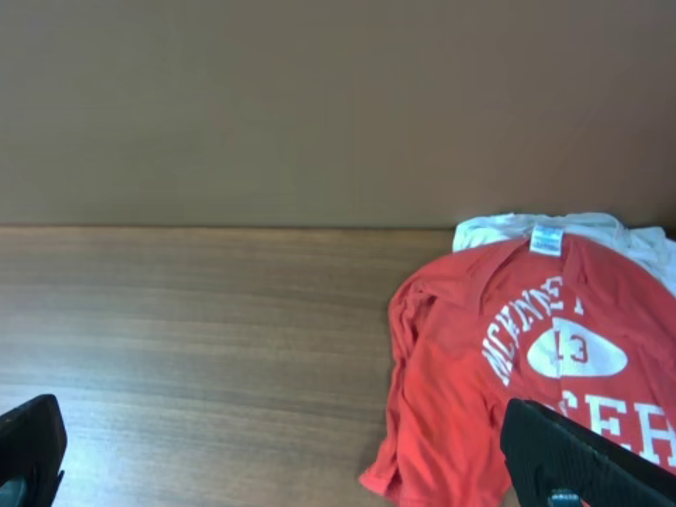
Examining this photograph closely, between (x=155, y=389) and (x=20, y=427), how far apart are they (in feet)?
1.52

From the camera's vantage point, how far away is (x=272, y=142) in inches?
18.35

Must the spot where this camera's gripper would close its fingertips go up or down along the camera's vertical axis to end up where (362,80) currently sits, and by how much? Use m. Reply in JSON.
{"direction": "up", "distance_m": 0.183}

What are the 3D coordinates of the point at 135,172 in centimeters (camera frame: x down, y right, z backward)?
(-9.6, -23.9, -51.7)

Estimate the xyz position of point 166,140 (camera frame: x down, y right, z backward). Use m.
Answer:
(-0.120, -0.181, -0.467)

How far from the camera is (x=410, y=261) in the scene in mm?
563

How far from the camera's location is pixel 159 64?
0.38 meters

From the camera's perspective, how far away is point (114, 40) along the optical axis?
1.194ft

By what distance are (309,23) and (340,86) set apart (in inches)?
2.56

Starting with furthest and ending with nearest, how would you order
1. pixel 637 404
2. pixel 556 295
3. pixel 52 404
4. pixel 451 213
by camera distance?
pixel 451 213 → pixel 556 295 → pixel 637 404 → pixel 52 404

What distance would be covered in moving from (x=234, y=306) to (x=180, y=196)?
152mm

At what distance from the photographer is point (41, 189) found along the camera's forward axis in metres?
0.56

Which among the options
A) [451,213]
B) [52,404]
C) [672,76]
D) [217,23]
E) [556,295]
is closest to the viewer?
[52,404]

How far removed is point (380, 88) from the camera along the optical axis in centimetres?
40.2

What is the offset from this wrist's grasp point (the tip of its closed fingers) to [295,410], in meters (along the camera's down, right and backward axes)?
(0.130, -0.036, -0.382)

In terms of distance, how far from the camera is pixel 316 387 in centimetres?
48.8

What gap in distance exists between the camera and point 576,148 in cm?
45.8

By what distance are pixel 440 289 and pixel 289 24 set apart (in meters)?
0.31

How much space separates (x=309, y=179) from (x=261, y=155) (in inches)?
2.46

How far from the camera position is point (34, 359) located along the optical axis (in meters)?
0.52

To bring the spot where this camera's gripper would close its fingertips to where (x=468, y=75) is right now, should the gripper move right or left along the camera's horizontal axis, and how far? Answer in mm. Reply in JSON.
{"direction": "right", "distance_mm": 117}

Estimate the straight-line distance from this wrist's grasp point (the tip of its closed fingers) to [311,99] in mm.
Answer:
365

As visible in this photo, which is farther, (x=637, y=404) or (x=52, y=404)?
(x=637, y=404)

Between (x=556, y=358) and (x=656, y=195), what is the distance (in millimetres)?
209

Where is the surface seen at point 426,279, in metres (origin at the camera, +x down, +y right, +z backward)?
(0.030, 0.098, -0.531)

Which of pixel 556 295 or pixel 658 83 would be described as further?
pixel 556 295

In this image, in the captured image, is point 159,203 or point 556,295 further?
point 159,203
